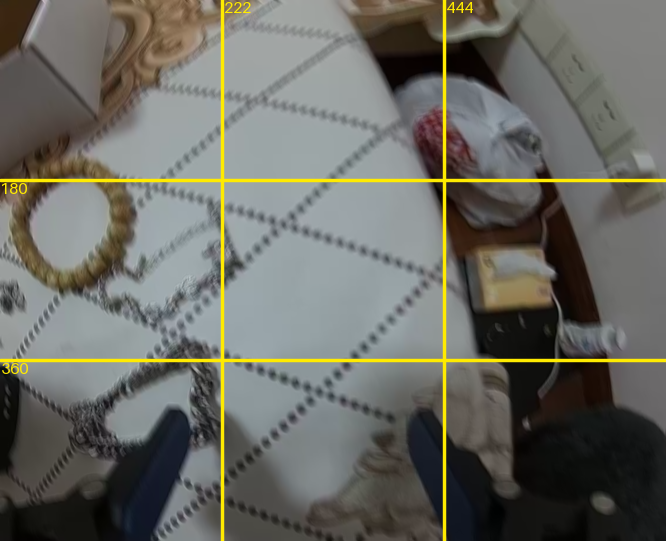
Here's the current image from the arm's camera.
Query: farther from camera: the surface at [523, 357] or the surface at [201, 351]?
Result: the surface at [523, 357]
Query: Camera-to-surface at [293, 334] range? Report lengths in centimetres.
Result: Depth: 13.7 cm.
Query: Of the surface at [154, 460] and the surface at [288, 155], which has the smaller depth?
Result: Closer: the surface at [154, 460]
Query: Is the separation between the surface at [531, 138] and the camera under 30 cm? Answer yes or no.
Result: no
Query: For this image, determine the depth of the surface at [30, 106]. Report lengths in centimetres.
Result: Somewhere near 12.3 cm.
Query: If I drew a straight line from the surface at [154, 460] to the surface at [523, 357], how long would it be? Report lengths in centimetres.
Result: They're about 60.7 cm apart.
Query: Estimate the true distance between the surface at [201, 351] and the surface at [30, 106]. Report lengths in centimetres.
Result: Looks like 15.7 cm.
